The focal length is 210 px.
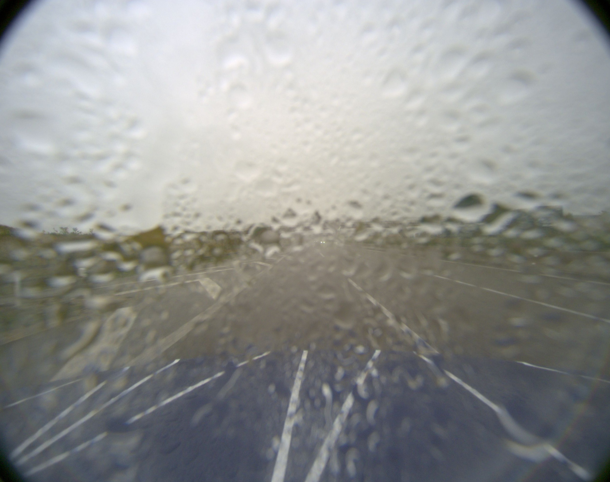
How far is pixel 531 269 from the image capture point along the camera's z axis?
943 cm

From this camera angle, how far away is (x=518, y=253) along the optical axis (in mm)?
10167

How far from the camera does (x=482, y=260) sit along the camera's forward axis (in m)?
12.2

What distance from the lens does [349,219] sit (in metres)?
70.4

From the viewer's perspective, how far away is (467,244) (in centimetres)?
1376

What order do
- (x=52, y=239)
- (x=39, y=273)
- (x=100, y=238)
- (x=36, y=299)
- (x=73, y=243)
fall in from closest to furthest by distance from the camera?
(x=36, y=299)
(x=39, y=273)
(x=73, y=243)
(x=52, y=239)
(x=100, y=238)

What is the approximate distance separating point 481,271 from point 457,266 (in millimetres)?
1778

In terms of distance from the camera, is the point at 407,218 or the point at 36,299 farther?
the point at 407,218

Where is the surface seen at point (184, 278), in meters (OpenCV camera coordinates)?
(-6.38, 1.83, 11.23)

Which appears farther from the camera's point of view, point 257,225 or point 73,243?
point 257,225

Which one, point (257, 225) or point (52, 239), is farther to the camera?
point (257, 225)

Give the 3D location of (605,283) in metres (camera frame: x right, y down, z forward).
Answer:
(9.85, 1.31, 7.05)

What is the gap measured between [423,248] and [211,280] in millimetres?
16873

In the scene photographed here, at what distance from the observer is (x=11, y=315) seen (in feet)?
19.6

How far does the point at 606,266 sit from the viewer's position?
7.18 meters

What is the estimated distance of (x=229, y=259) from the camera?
2861 centimetres

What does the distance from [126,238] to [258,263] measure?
53.0 metres

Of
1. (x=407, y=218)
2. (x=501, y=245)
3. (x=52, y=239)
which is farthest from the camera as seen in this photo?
(x=407, y=218)

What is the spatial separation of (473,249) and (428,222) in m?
65.9

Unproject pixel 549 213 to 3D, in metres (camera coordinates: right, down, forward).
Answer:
(21.48, -2.60, 18.89)

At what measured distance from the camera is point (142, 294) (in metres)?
7.79

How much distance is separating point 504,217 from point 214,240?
63.7 meters

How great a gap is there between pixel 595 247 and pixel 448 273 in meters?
4.64
